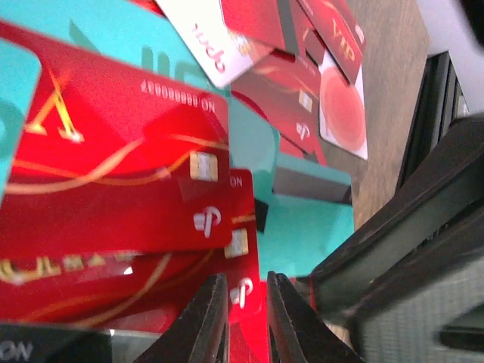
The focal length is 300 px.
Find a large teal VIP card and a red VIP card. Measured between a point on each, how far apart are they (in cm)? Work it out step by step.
Large teal VIP card: at (19, 63), depth ≈ 6.8 cm
Red VIP card: at (119, 169), depth ≈ 8.0 cm
Offset across the image ≈ 3.1 cm
Depth offset = 8.0 - 6.8 = 1.2 cm
Total distance = sqrt(offset across the image^2 + depth offset^2) = sqrt(3.1^2 + 1.2^2) = 3.3 cm
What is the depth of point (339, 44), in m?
0.19
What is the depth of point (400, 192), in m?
0.08
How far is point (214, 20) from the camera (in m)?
0.12
